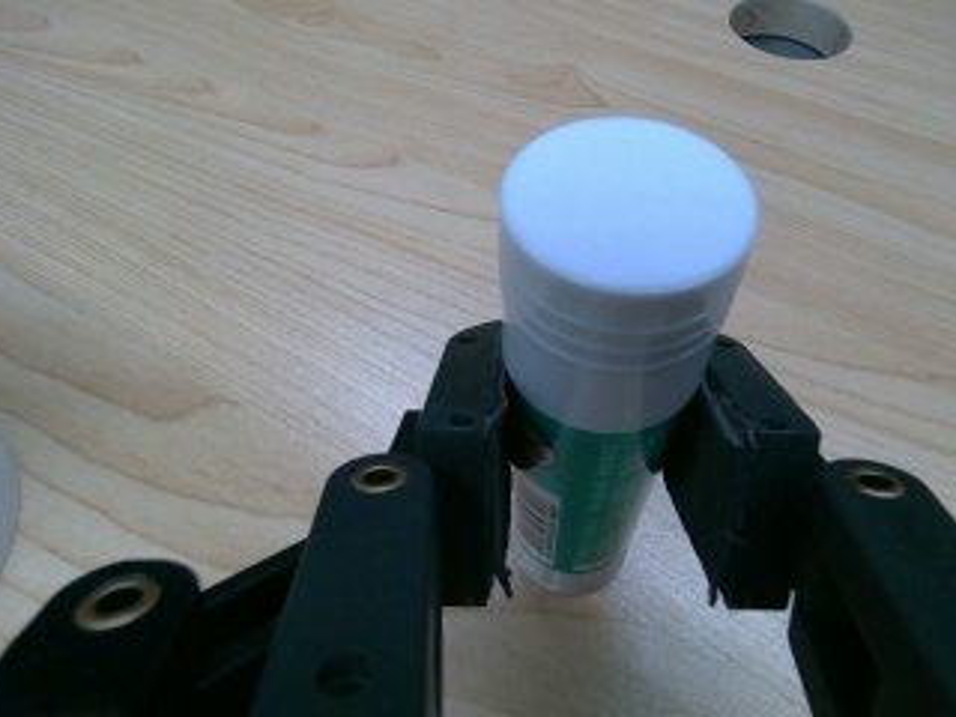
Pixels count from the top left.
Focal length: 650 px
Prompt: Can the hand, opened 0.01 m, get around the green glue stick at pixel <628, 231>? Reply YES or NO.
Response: NO.

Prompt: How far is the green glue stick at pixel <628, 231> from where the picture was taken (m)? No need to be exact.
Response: 0.06

